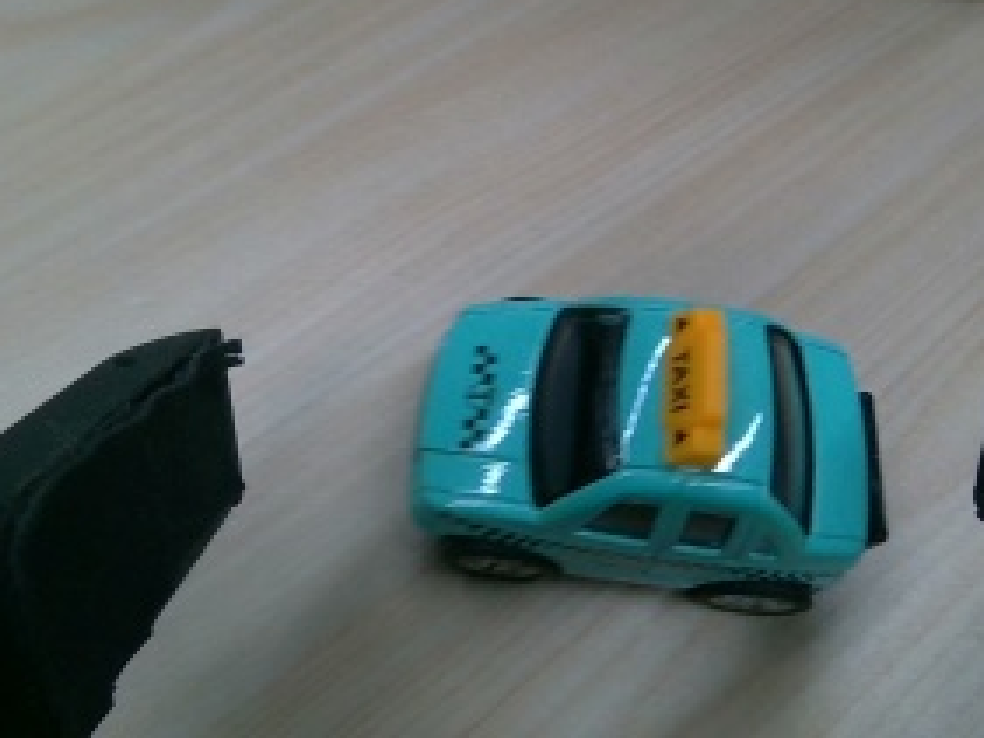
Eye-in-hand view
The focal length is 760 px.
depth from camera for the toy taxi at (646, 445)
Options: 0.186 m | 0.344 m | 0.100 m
0.100 m

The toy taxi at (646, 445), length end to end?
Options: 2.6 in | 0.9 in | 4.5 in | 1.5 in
2.6 in

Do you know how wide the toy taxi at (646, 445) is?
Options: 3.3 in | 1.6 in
1.6 in

